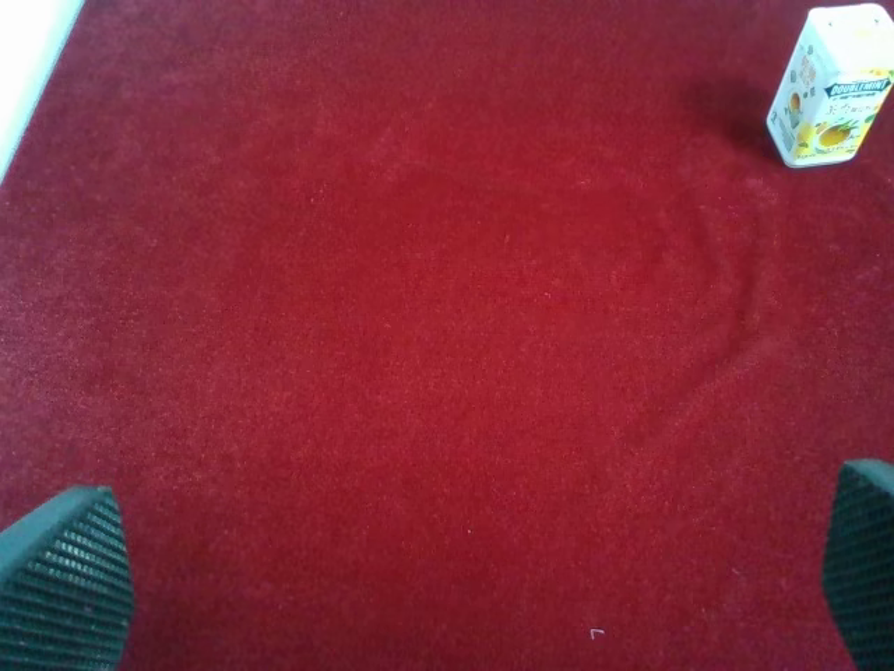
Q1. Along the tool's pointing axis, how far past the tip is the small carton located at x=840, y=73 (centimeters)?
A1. 34.9 centimeters

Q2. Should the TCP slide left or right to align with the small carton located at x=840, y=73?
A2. right

